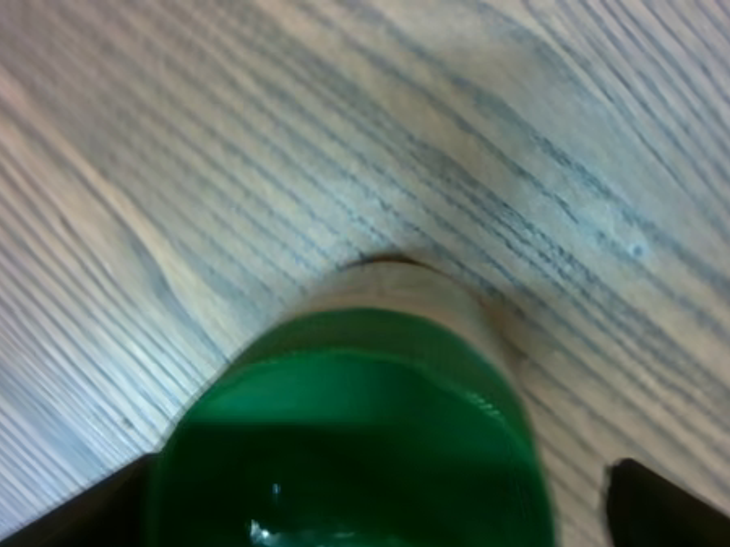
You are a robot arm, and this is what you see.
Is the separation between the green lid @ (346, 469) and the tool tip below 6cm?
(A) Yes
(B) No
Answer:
A
